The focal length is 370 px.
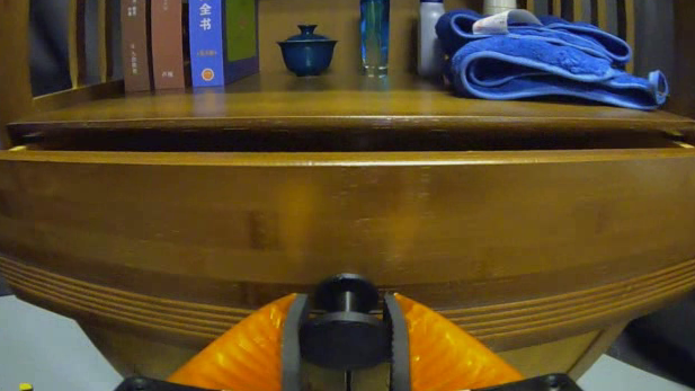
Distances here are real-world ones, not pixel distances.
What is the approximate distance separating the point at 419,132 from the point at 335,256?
8.8cm

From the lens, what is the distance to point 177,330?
0.159 m

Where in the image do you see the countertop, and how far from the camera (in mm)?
[341, 110], 201 mm

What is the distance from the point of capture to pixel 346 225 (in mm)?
143

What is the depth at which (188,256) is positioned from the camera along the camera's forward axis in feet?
0.496

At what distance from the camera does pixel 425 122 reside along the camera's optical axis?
185mm

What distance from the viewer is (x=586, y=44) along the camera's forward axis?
0.220m

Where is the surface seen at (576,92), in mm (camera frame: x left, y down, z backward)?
(-169, -81, -224)

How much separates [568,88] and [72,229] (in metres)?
0.329

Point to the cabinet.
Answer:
[15,15]

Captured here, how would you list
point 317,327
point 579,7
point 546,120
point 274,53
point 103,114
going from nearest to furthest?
point 317,327
point 546,120
point 103,114
point 579,7
point 274,53

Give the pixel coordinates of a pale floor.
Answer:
(15, 363)

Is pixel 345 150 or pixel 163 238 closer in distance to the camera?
pixel 163 238

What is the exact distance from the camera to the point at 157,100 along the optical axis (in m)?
0.260

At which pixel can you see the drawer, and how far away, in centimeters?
(353, 222), 14.2 centimeters

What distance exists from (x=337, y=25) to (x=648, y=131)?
426 mm

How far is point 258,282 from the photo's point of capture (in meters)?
0.155

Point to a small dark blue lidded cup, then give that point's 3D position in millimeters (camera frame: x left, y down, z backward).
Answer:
(306, 50), at (47, -188, -387)

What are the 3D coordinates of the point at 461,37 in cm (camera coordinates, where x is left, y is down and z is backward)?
(-8.9, -13.8, -25.1)

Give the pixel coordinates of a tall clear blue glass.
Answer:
[373, 24]

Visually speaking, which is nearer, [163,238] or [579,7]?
[163,238]

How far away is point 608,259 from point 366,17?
1.241ft

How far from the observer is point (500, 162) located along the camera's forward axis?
0.431 feet
